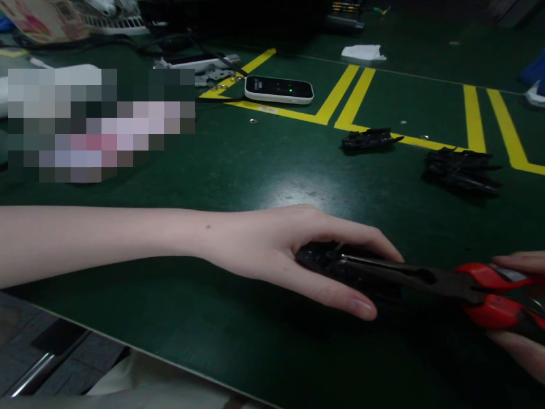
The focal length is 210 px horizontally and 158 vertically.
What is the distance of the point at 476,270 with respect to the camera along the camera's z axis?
112 mm

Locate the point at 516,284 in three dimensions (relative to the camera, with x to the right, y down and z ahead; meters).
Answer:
(0.127, 0.056, 0.108)

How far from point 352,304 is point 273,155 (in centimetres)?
20.0

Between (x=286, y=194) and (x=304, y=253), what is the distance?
0.324 feet

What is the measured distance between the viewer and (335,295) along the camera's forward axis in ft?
0.349

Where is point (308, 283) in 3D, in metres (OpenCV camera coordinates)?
(0.019, 0.056, 0.111)

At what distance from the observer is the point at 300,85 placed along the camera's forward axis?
0.313 metres

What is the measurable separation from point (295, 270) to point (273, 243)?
22 millimetres

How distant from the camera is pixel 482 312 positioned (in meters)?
0.100

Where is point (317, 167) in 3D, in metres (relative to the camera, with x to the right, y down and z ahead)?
(0.051, -0.055, 0.233)

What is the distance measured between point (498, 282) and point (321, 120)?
0.280m

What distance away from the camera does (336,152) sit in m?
0.251

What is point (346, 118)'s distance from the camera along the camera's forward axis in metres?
0.296

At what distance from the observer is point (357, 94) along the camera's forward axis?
33.9cm

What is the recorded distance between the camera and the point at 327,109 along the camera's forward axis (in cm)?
30.7

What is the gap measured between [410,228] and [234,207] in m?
0.161

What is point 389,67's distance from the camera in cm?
42.2

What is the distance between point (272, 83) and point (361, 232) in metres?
0.318
